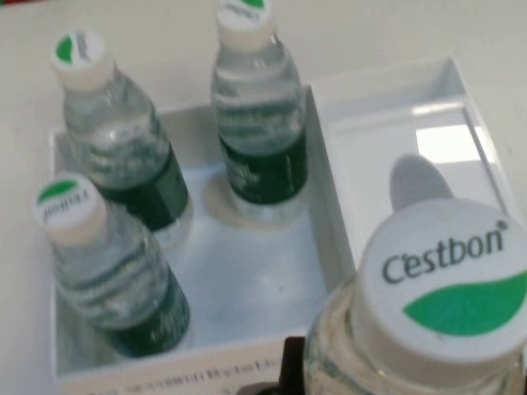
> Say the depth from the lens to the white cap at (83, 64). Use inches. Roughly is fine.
About 14 in.
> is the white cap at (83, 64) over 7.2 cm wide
no
